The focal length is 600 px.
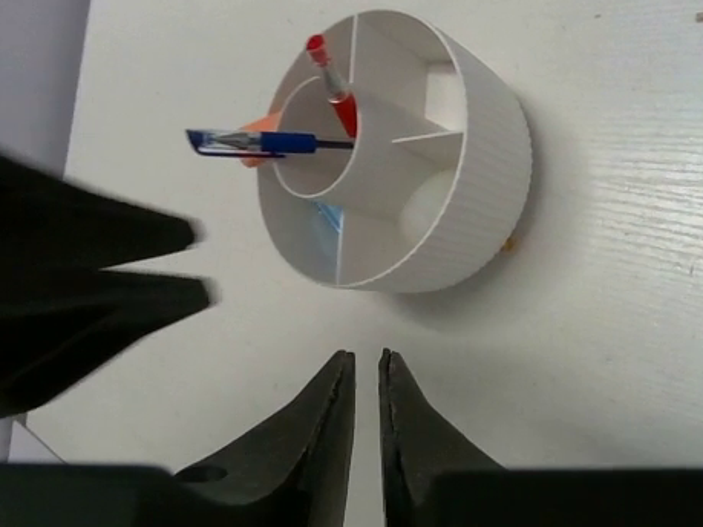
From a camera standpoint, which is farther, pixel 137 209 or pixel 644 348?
pixel 644 348

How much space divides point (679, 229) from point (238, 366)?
0.36 meters

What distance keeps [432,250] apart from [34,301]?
0.17 metres

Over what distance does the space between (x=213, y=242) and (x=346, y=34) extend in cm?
27.2

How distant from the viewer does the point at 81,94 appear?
2.522 feet

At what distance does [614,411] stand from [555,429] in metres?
0.04

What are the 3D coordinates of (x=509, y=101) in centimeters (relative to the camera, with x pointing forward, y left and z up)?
(31.8, -8.4, 8.6)

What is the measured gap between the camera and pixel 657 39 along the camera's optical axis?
31.2 centimetres

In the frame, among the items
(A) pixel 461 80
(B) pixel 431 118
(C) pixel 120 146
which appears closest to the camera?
(A) pixel 461 80

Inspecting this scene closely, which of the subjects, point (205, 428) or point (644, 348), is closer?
point (644, 348)

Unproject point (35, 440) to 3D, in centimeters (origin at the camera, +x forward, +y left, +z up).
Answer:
(77.1, 39.9, -22.5)

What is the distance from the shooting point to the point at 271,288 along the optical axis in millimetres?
499

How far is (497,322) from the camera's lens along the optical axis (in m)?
0.36

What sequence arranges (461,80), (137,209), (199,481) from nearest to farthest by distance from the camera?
(199,481) < (137,209) < (461,80)

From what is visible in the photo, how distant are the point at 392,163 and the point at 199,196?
1.045 ft

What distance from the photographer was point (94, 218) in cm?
21.4

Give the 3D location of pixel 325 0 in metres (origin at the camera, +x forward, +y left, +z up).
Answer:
(0.488, 0.020, 0.207)

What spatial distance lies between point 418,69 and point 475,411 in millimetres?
212

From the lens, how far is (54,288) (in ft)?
0.62

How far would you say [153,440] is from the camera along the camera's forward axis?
59.7cm

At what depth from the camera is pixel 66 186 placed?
0.695 feet

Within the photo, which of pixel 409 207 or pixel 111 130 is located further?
pixel 111 130

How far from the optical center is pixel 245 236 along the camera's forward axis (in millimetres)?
527
